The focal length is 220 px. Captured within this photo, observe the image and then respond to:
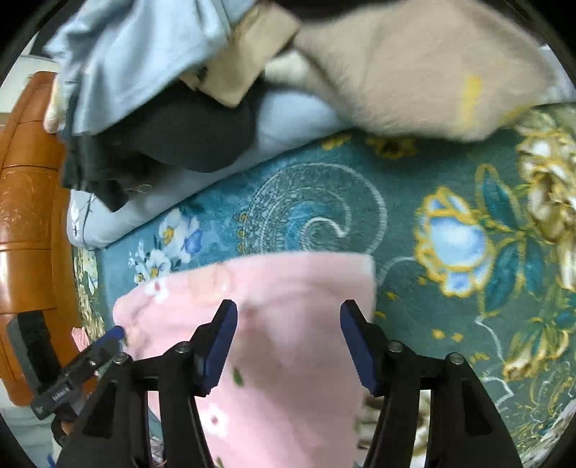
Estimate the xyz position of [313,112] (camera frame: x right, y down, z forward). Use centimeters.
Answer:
(2.0, -9.8, 13.9)

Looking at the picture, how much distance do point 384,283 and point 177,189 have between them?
0.21 metres

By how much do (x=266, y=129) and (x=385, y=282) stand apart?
0.475ft

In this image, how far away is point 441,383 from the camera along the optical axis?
2.15 inches

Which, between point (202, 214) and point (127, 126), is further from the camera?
point (202, 214)

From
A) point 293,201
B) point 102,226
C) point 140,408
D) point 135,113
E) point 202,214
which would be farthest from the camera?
point 102,226

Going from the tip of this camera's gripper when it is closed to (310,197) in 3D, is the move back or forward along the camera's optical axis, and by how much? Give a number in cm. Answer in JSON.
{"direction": "forward", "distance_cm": 4.5}

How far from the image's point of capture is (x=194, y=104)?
11.7cm

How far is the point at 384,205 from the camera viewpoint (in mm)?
146

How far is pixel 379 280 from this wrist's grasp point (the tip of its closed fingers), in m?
0.07

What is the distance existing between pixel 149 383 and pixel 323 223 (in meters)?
0.15

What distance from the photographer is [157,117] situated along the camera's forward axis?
0.370ft

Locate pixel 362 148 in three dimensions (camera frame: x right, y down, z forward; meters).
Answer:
(0.059, -0.076, 0.153)

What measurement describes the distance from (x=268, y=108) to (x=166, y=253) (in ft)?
0.74

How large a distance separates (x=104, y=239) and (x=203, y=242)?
0.25 m

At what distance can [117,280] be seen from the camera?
34.0 centimetres

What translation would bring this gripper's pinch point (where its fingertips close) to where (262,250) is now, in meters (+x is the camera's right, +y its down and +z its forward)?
(-0.022, -0.034, 0.063)

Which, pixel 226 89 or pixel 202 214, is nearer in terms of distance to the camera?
pixel 226 89

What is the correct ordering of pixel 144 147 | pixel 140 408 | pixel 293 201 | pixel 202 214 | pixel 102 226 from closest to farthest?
1. pixel 140 408
2. pixel 144 147
3. pixel 293 201
4. pixel 202 214
5. pixel 102 226

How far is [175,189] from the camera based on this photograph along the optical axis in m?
0.21

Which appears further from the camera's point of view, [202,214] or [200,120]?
[202,214]

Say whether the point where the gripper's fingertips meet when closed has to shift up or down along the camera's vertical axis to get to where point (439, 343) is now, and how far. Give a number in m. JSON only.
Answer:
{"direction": "down", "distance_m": 0.035}

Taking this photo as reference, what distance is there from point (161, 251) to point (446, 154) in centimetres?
33.8

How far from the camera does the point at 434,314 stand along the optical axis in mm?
129

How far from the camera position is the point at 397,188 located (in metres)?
0.14

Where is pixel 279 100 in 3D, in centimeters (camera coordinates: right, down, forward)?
(-0.5, -10.8, 13.7)

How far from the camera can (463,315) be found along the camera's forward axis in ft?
0.39
